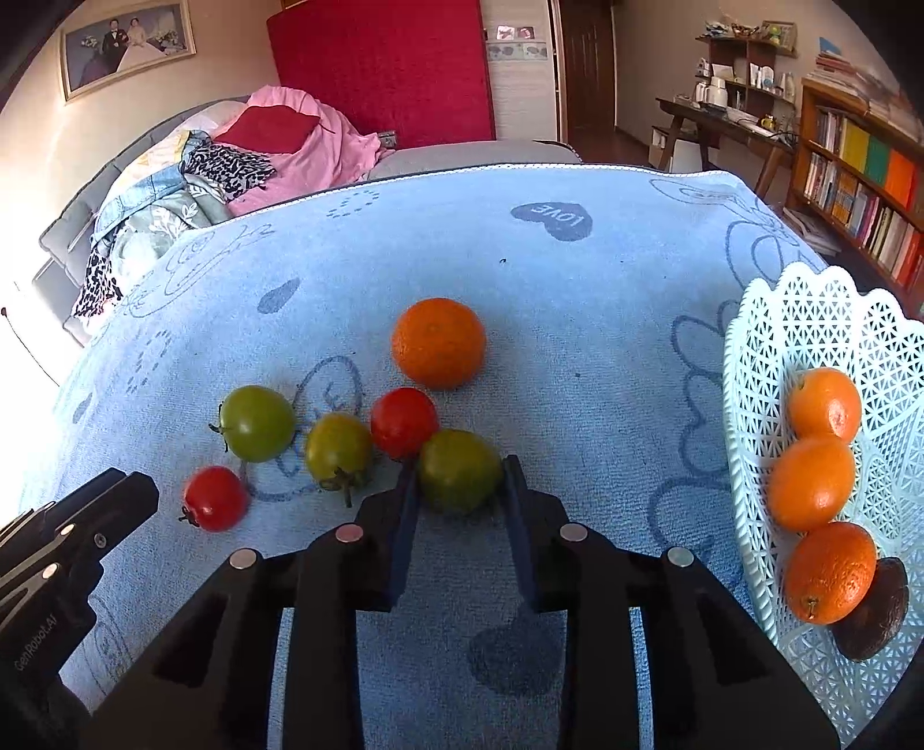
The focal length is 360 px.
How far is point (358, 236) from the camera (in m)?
0.271
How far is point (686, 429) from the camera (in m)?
0.127
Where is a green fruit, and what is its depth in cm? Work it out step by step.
Position in the image: (460, 469)
Endpoints: (419, 466), (501, 477)
Apparent size = sqrt((501 - 419)**2 + (477 - 466)**2) = 83 px
Actual size ~ 2.7 cm
Distance from the camera = focal length * actual size / apparent size = 360 * 2.7 / 83 = 11.7 cm
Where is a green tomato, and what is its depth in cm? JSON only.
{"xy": [254, 415], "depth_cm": 12.8}
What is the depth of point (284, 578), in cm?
6.4
